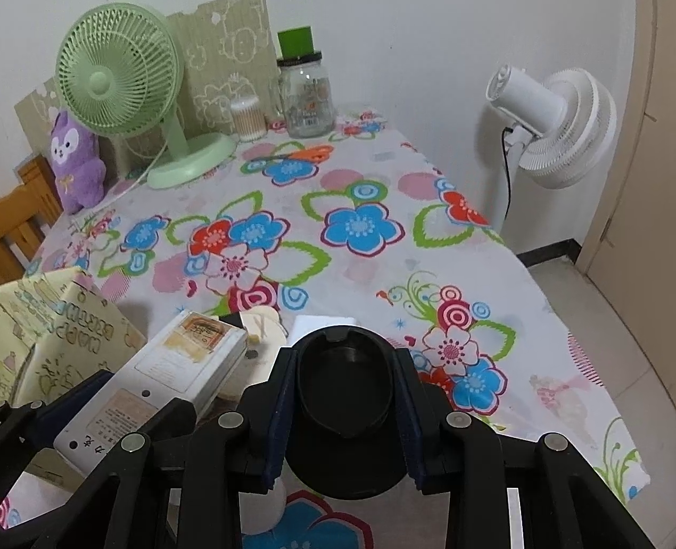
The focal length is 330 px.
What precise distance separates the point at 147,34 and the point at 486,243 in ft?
1.518

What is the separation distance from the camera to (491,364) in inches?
7.93

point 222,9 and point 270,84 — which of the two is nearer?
point 222,9

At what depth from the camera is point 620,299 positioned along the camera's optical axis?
0.900m

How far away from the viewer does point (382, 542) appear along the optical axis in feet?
0.440

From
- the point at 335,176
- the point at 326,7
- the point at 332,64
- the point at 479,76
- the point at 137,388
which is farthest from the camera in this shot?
the point at 479,76

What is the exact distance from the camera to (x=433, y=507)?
14.4 centimetres

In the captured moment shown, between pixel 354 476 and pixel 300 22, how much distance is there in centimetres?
65.7

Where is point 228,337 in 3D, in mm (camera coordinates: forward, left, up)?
(169, 60, -34)

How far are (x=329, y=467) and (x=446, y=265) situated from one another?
20.9 cm

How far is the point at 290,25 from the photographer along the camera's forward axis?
472 millimetres

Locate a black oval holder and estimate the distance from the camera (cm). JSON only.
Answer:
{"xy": [344, 390], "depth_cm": 11.2}

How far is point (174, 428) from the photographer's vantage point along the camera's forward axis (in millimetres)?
107

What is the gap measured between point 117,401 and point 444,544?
0.181 meters

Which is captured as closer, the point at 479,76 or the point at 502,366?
the point at 502,366

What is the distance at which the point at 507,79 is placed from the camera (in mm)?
473

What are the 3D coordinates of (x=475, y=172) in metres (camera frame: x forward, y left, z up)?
(0.784, -0.362, 0.270)

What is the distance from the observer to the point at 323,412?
10.5cm
